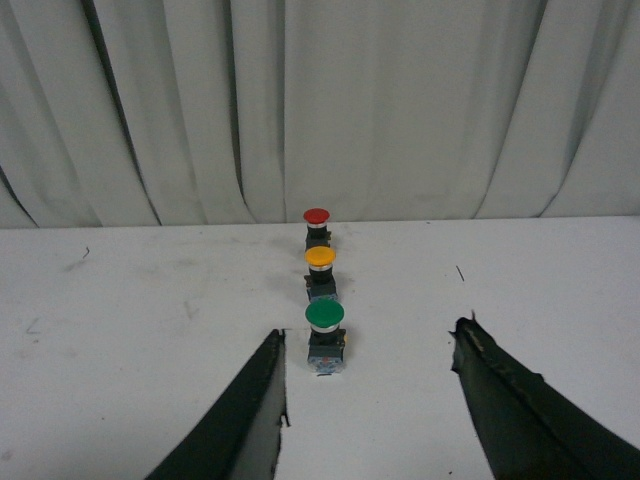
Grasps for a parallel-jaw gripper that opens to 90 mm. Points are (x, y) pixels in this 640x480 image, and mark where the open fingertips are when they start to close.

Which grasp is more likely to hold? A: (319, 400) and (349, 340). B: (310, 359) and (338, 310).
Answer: B

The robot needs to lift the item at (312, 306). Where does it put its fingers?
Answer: [[297, 332], [354, 334]]

